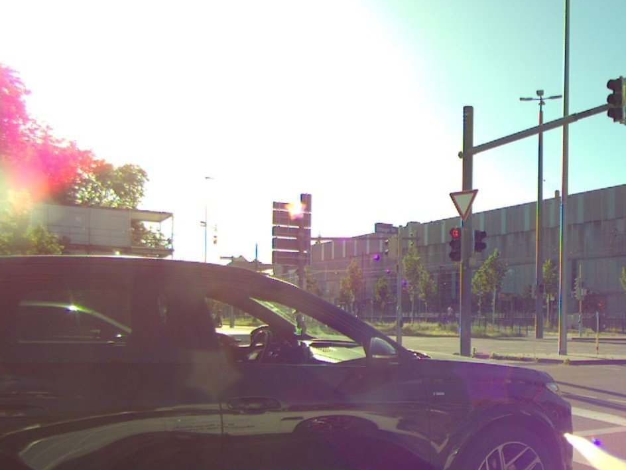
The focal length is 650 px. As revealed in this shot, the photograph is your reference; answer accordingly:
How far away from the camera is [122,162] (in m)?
71.0

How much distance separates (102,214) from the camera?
1929 inches

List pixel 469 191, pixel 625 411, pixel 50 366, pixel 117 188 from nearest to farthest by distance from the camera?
pixel 50 366
pixel 625 411
pixel 469 191
pixel 117 188

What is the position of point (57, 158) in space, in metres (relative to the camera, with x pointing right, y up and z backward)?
(-19.95, 5.63, -57.87)

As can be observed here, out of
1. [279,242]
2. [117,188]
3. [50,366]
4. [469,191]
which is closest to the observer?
[50,366]

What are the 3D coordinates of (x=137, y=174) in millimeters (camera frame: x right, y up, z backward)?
(-16735, 5432, -69463)

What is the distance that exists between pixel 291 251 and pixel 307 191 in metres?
3.12

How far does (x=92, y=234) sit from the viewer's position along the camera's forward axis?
4854 cm

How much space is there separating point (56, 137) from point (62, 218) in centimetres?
2369

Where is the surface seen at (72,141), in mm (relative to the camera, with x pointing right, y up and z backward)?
(-22676, 8346, -69967)

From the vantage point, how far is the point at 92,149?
72.4m

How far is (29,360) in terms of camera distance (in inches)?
115

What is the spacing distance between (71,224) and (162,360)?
1870 inches

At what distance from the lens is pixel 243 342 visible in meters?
4.86

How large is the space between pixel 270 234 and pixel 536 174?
56.6 ft

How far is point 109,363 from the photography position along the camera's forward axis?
300cm

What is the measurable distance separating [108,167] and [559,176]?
61.1 metres

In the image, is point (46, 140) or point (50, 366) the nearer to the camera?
point (50, 366)

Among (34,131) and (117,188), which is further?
(117,188)

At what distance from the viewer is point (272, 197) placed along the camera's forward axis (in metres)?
33.9

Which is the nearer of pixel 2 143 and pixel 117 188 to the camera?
pixel 2 143

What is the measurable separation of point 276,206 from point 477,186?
18913 millimetres

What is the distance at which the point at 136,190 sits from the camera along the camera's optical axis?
71.3 meters
